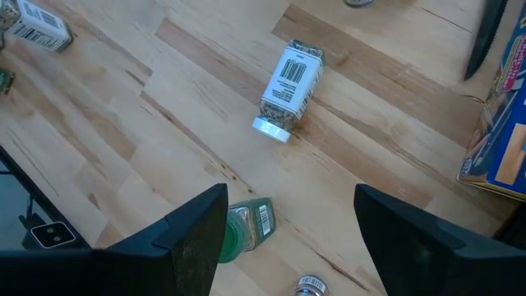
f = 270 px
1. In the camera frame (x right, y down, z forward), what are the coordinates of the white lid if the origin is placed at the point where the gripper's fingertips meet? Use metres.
(-0.003, -0.037, 0.178)
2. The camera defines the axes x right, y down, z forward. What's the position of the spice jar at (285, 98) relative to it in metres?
(0.019, -0.054, 0.284)
